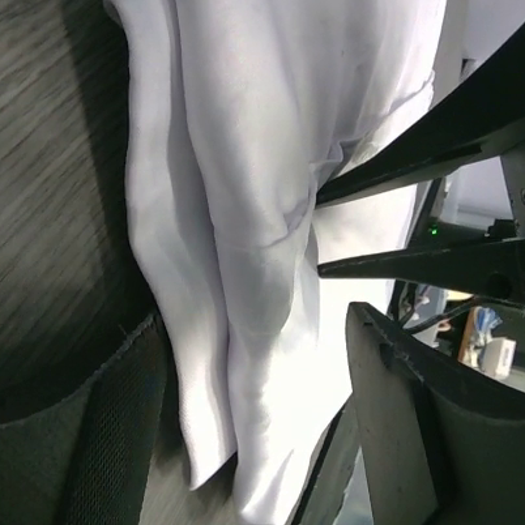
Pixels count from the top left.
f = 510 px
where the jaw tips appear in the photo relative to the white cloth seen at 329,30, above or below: Below
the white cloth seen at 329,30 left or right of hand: Right
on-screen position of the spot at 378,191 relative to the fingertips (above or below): Above
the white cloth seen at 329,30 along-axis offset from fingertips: 67 millimeters
